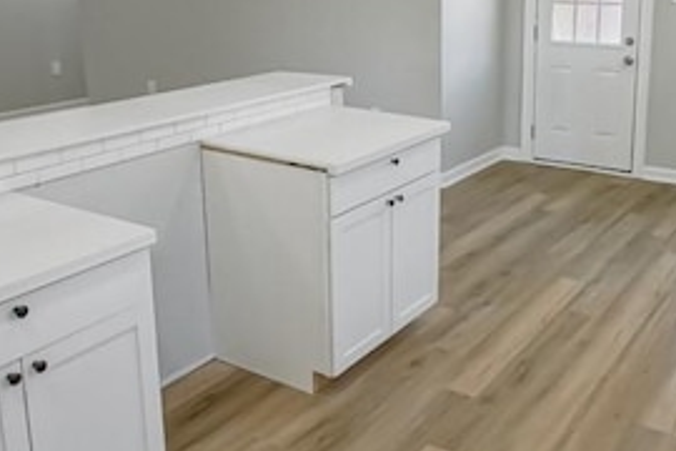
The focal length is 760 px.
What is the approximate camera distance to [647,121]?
507cm

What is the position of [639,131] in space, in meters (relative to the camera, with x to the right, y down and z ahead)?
(2.15, -0.66, 5.11)

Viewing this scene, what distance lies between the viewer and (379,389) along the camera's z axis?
9.74 ft

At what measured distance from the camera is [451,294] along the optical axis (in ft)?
12.1

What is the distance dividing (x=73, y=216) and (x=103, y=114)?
2.48ft

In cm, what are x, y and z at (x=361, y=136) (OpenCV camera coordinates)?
(10, -36, 299)

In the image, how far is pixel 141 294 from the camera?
7.02ft

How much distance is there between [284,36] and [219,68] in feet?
2.75

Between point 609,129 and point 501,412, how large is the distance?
312cm

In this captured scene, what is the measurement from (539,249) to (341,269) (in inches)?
67.6

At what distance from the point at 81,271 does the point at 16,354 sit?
22 cm

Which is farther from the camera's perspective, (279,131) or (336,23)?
(336,23)

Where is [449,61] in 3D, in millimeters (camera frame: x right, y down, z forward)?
(743, -1088, 4877)

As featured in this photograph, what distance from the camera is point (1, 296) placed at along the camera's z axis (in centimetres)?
182

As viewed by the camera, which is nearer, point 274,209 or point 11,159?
point 11,159

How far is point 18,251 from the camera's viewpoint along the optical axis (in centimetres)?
201

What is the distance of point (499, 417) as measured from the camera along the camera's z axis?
9.06 ft

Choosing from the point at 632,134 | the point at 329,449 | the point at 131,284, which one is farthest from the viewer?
the point at 632,134

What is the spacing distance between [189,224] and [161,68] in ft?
13.5

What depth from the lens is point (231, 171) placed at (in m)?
2.92

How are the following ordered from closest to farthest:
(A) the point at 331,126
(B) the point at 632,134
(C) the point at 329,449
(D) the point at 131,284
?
(D) the point at 131,284
(C) the point at 329,449
(A) the point at 331,126
(B) the point at 632,134

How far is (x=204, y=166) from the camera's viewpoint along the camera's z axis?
2.98 metres

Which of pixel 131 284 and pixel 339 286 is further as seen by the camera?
pixel 339 286
